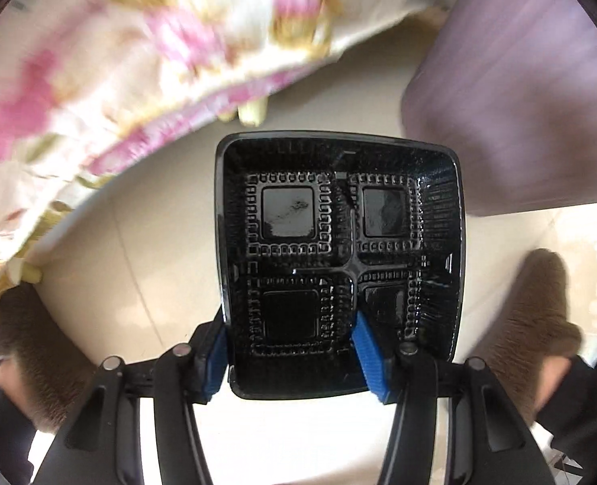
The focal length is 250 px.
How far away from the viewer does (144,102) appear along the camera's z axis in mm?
69

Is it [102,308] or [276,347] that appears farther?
[102,308]

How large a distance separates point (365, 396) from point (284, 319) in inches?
6.44

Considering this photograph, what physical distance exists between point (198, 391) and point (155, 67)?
0.352ft

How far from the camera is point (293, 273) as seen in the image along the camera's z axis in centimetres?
11.2

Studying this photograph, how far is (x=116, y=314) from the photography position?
7.13 inches

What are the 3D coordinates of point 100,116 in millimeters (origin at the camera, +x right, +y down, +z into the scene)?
(-73, -47, 61)

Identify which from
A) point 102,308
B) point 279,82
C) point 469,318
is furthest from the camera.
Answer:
point 469,318

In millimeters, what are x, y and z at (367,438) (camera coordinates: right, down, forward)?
(78, 218, 202)

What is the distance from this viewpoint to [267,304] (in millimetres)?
112

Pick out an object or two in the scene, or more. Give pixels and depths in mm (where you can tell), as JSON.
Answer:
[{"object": "purple-brown trash bin", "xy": [522, 99]}, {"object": "black plastic food tray", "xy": [341, 236], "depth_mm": 109}]

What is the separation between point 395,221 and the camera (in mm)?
107

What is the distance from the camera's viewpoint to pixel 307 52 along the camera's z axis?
0.261 ft

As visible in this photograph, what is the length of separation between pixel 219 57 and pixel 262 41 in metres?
0.017

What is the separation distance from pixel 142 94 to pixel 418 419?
133mm

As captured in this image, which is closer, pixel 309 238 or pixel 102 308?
pixel 309 238

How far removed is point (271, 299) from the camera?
0.112 m

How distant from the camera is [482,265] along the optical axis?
0.705ft
